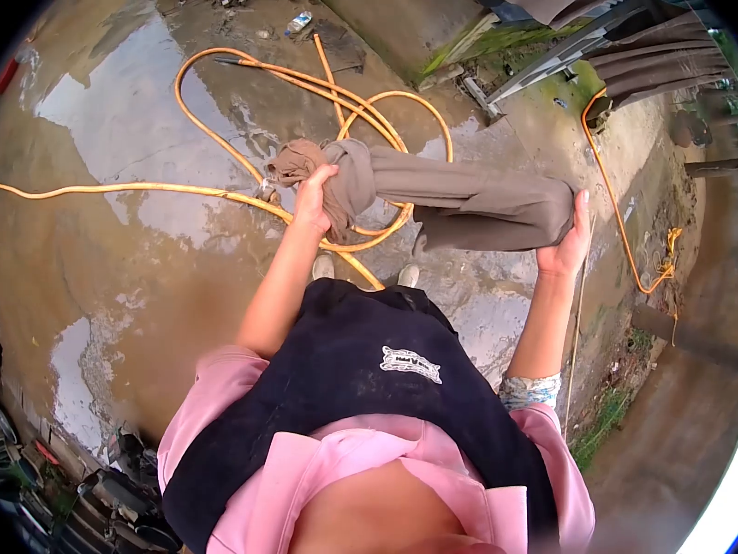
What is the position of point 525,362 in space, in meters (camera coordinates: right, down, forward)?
(0.223, 0.121, 0.347)

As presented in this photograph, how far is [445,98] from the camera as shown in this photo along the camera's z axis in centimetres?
131.3

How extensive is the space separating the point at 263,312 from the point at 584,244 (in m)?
0.437

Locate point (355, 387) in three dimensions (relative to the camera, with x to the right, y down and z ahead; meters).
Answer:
(-0.011, 0.092, 0.223)

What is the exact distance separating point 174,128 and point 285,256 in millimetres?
1353

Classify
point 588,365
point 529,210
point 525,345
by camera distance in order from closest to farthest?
point 529,210
point 525,345
point 588,365

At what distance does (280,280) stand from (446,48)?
3.874ft

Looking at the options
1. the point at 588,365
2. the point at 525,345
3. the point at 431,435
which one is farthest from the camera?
the point at 588,365

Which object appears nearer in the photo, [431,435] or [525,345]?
[431,435]

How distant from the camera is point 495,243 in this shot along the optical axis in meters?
0.406

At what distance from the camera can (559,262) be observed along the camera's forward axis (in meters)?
0.301

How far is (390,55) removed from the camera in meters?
1.131

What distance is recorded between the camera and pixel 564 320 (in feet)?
1.026

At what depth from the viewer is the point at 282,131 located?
1183 mm

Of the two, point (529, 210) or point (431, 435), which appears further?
point (529, 210)

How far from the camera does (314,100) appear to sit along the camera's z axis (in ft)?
3.877

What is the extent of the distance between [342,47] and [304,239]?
140.3 centimetres

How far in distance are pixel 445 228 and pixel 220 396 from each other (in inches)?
17.76

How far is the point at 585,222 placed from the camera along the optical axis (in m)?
0.267

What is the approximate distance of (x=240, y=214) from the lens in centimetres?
121.9

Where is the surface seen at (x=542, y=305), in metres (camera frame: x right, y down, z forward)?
(0.230, 0.036, 0.324)

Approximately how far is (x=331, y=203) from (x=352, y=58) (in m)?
1.281
